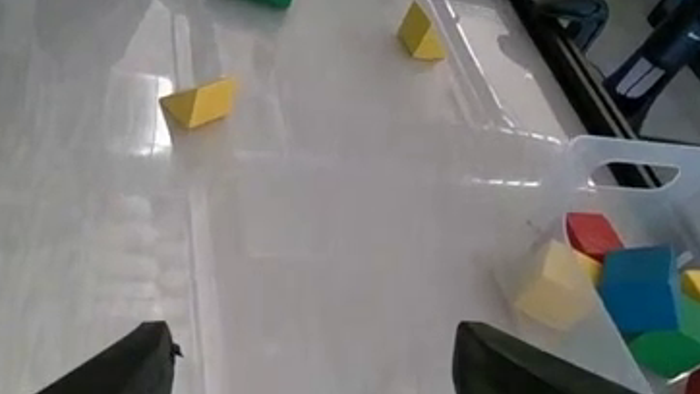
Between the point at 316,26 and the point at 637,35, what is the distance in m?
2.834

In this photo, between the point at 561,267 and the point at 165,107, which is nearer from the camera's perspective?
the point at 561,267

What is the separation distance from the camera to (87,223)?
287mm

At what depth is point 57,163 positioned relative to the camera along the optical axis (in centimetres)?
30.4

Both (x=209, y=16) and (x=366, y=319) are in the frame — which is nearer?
(x=366, y=319)

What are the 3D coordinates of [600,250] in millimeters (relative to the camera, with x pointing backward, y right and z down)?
(-358, 131, 29)

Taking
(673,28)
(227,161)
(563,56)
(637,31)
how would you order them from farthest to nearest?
(637,31) > (673,28) > (563,56) > (227,161)

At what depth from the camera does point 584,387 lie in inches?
3.23

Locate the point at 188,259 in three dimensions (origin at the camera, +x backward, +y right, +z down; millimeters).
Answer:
(-296, -78, 30)

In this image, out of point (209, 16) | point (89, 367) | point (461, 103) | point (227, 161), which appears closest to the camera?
point (89, 367)

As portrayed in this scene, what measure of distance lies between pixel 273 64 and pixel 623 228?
240 millimetres

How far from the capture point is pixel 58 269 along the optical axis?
0.264m

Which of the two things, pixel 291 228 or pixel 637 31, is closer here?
pixel 291 228

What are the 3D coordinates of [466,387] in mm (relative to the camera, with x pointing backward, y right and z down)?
(-102, 18, 30)

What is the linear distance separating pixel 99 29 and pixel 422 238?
23.8cm

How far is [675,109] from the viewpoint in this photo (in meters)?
2.654

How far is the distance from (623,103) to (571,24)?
73.43 inches

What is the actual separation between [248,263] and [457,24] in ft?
1.110

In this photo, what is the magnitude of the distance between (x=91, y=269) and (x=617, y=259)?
263 millimetres

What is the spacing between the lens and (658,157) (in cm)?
36.8

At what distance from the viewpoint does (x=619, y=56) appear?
2.759m

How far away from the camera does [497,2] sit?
61.9 cm

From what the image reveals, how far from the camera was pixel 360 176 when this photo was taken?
385 mm
